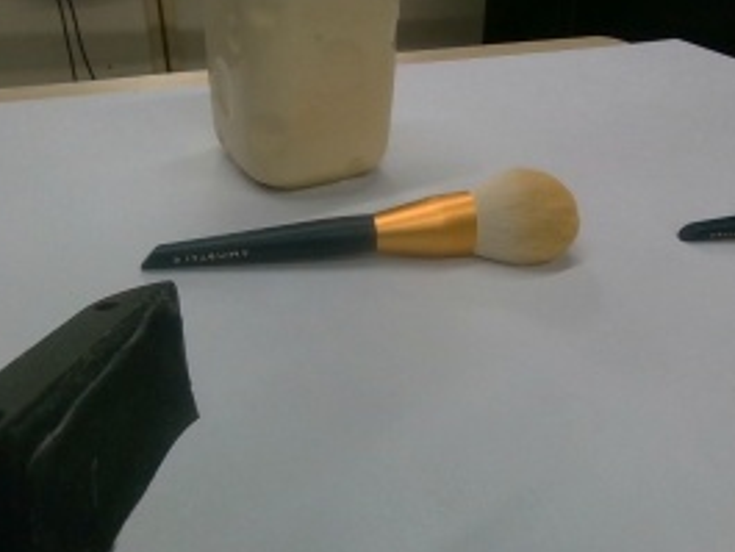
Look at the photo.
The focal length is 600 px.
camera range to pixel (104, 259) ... 26 cm
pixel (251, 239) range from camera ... 26 cm
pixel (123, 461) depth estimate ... 8 cm
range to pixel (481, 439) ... 19 cm
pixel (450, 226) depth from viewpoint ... 26 cm
